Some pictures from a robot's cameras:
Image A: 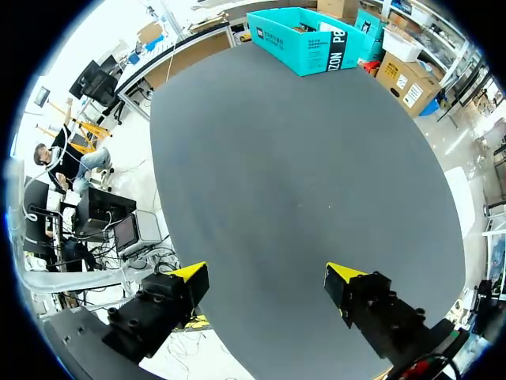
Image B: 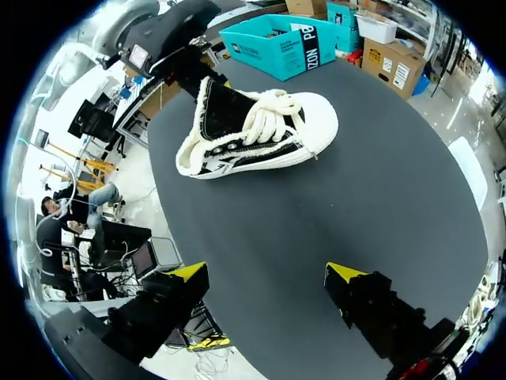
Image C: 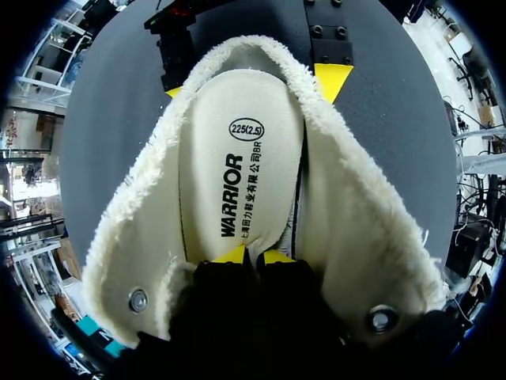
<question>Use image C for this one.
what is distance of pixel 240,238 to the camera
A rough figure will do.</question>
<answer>That's 93 millimeters.</answer>
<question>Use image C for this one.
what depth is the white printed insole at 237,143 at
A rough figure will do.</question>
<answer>I'd estimate 81 millimeters.</answer>
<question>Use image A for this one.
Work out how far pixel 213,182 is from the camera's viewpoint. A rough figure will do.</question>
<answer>Approximately 319 millimeters.</answer>
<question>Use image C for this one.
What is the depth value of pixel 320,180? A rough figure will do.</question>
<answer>71 millimeters from the camera.</answer>
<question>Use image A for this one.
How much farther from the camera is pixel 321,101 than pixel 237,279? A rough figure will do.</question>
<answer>Estimated 52 millimeters.</answer>
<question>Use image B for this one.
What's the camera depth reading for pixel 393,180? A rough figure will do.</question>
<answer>248 millimeters or so.</answer>
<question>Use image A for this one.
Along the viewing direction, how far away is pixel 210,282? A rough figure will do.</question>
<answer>Maybe 281 millimeters.</answer>
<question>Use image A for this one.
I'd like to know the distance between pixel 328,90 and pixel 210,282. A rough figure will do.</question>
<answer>My estimate is 519 millimeters.</answer>
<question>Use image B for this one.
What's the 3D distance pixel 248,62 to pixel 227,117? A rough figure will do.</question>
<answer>About 473 millimeters, straight-line.</answer>
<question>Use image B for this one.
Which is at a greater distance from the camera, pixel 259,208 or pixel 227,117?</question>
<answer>Pixel 259,208 lies farther out.</answer>
